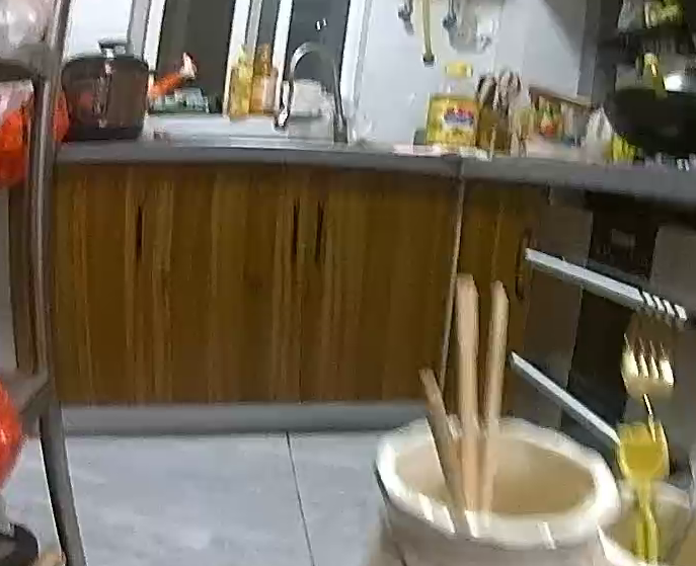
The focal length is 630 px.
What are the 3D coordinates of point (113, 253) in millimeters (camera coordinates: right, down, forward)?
(-604, -95, 1537)

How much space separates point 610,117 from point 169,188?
3.418ft

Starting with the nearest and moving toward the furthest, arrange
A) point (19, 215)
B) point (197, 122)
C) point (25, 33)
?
point (25, 33) → point (19, 215) → point (197, 122)

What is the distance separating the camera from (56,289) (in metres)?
1.53

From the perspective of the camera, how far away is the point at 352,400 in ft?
5.67

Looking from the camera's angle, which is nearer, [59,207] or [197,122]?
[59,207]

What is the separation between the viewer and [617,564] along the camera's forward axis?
0.20 m

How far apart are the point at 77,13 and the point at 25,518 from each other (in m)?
1.51

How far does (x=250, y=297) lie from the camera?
1.62 metres

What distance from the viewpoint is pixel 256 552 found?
1.16 meters

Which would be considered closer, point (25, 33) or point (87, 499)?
point (25, 33)

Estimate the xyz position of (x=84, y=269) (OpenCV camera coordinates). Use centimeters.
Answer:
(-68.7, -6.0, 153.2)

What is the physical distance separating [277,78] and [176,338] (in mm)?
1003

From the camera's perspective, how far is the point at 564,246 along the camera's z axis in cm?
110.1

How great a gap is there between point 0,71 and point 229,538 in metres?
0.98

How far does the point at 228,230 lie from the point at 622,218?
989 mm

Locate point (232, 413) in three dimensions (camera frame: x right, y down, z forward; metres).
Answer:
(-0.322, 0.347, 1.671)

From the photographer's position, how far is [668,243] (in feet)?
2.60

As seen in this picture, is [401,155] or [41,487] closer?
[41,487]

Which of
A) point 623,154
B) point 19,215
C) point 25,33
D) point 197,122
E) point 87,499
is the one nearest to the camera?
point 25,33

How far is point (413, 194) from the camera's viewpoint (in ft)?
5.39

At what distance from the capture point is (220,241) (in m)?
1.58

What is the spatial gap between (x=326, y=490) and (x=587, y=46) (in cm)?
163.8
